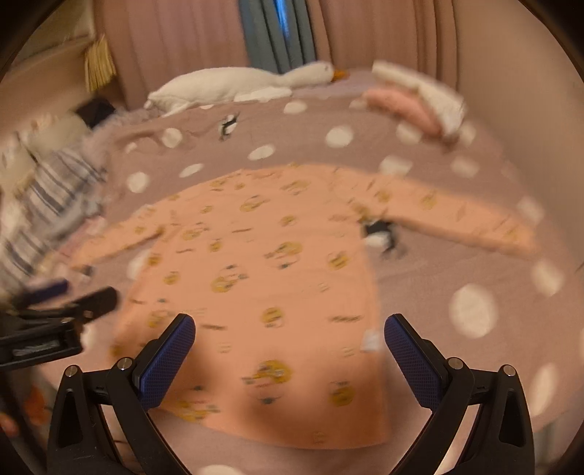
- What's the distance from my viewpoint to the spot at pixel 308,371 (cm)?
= 19.9
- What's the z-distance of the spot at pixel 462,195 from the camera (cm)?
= 32.1
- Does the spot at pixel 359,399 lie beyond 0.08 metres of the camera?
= yes
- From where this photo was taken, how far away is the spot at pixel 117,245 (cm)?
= 38.3
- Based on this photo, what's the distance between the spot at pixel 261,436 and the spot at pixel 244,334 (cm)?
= 11.2
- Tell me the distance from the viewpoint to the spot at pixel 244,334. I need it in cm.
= 23.2
